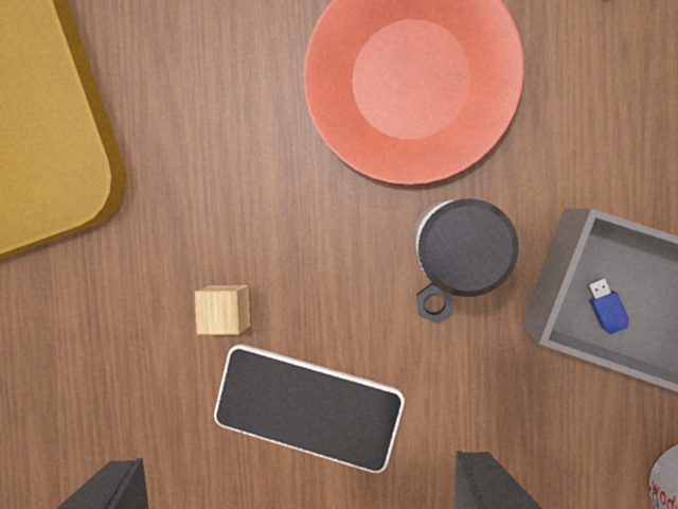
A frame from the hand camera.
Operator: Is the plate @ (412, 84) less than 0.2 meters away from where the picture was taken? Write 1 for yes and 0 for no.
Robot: 0
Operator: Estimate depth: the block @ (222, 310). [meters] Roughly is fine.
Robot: Roughly 0.41 meters from the viewpoint.
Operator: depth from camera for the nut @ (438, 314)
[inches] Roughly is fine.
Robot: Approximately 16 inches.
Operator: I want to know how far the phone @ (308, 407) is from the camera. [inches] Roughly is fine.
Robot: Estimated at 17 inches.
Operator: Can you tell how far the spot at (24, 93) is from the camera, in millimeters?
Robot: The camera is 445 millimeters from the spot at (24, 93).
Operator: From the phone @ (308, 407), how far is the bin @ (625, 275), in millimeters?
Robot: Around 263 millimeters, point to point.
